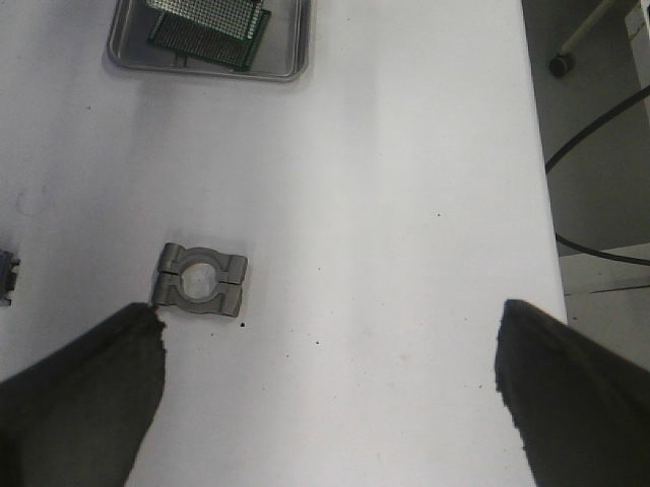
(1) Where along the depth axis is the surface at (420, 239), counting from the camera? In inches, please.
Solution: 13.4 in
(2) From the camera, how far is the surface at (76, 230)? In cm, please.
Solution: 32.3 cm
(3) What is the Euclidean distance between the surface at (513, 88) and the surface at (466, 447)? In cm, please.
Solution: 26.3 cm
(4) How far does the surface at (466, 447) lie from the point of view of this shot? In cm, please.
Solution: 29.7 cm
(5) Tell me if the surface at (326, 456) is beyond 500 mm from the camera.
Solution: No
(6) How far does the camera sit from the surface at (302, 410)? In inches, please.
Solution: 11.7 in
